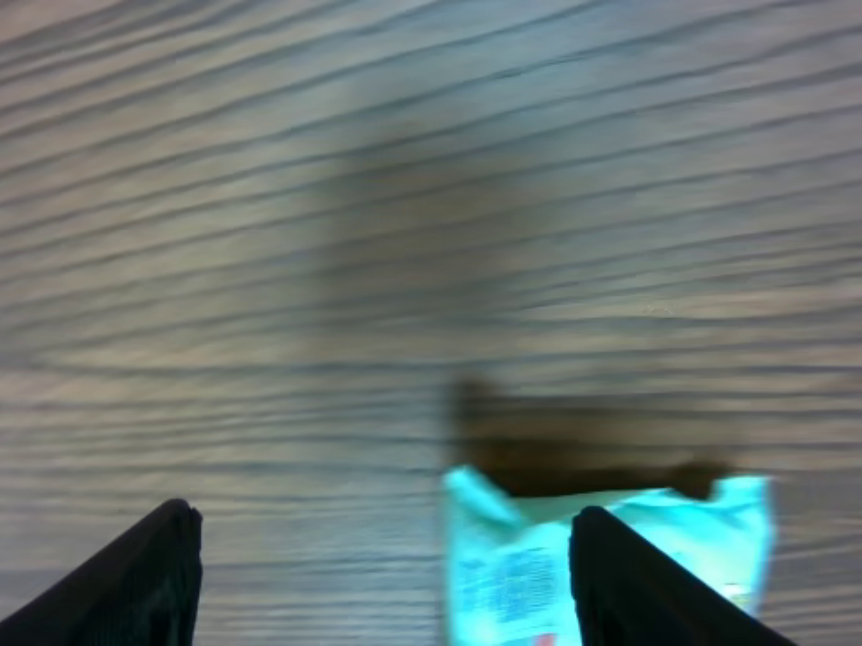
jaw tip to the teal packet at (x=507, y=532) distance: 6.1 centimetres.
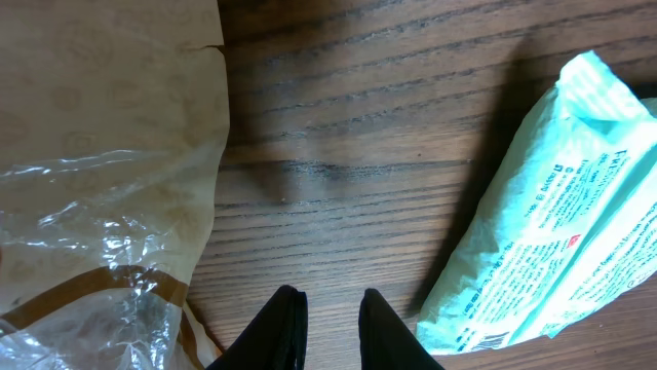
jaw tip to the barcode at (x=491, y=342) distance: 8.1 centimetres.
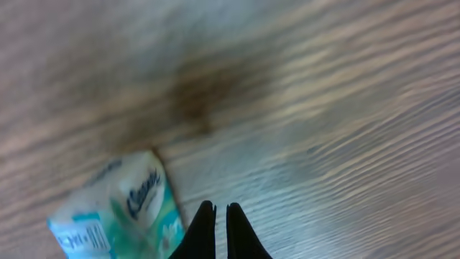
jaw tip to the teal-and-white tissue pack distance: 5.3 centimetres.
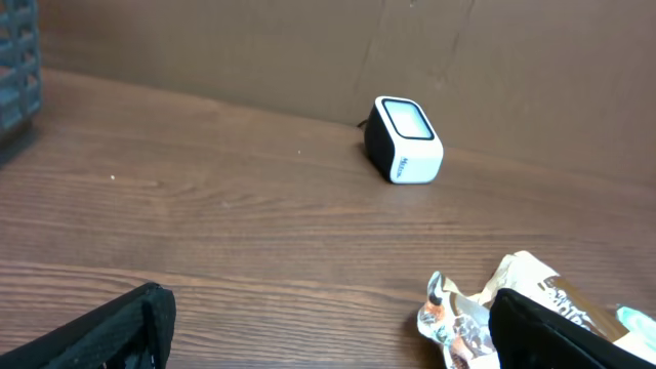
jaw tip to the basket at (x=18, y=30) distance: 37.9 centimetres.
